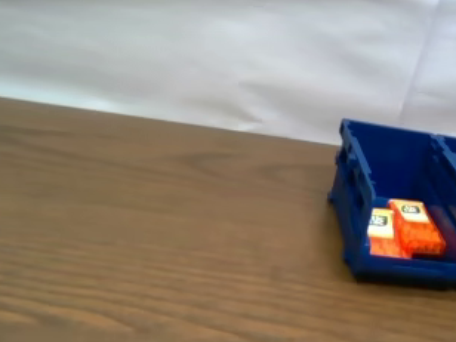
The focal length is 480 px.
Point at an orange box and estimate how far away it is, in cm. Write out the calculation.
Position in the image: (415, 230)
Edges: (394, 228), (437, 228)
Size in the image = 437 − 394 = 43 px
Real size ≈ 3.8 cm
Depth = focal length × real size / size in the image = 480 × 3.8 / 43 = 42.4 cm
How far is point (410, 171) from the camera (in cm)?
49.3
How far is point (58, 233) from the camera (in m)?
0.381
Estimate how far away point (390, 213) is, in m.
0.422
